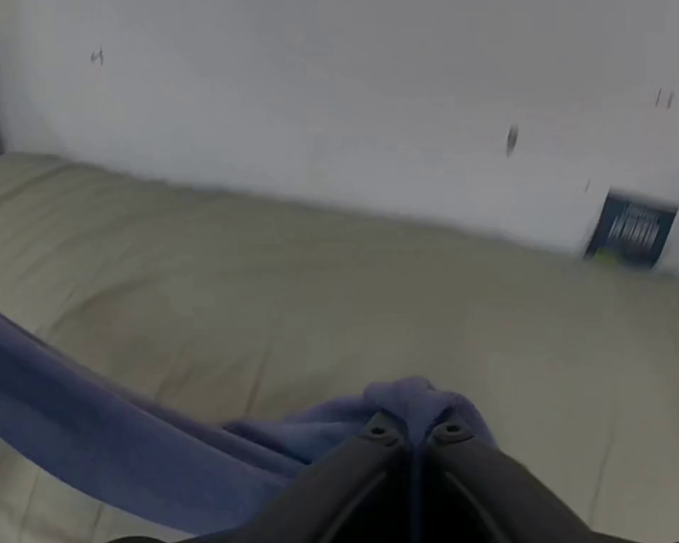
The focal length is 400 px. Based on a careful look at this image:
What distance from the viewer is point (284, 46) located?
0.694 m

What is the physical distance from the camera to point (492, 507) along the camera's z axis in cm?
6.5

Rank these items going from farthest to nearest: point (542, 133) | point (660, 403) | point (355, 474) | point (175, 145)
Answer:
point (175, 145), point (542, 133), point (660, 403), point (355, 474)

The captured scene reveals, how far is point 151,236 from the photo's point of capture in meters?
0.674

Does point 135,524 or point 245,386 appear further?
point 245,386

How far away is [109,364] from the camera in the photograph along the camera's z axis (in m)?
0.453

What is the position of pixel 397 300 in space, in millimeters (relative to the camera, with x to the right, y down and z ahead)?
(81, 42, 573)

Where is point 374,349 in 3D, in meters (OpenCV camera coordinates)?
(0.042, 0.097, 0.498)

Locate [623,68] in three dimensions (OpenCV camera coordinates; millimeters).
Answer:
(490, -360, 527)

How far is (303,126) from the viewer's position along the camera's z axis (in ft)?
2.555

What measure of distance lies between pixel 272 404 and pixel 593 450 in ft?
1.177

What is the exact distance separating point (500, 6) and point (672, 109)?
38.6 centimetres

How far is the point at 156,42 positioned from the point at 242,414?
797 mm

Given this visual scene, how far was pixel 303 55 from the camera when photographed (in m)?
0.695

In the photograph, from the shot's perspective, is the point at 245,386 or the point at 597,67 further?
the point at 597,67

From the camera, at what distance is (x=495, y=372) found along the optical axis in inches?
18.28

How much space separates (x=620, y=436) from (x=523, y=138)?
1.776ft

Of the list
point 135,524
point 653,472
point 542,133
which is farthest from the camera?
point 542,133

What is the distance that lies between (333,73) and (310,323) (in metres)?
0.469

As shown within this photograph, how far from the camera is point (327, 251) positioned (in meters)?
0.665

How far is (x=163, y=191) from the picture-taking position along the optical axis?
81.2cm

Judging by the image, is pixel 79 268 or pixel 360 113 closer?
pixel 79 268

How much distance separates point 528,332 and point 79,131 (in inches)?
47.40
